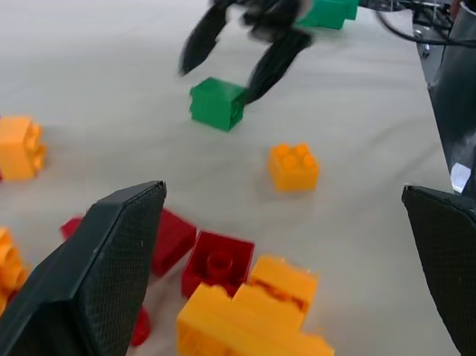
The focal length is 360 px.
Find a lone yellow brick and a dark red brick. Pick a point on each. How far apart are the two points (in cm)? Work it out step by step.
Lone yellow brick: pixel (292, 165), depth: about 25.9 cm
Dark red brick: pixel (216, 262), depth: about 18.8 cm
Difference in the image plane: about 7.0 cm
Depth difference = 25.9 - 18.8 = 7.1 cm
Distance = sqrt(difference in the image plane^2 + depth difference^2) = sqrt(7.0^2 + 7.1^2) = 10.0 cm
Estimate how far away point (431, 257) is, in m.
0.087
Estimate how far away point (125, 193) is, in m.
0.085
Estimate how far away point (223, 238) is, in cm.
19.4
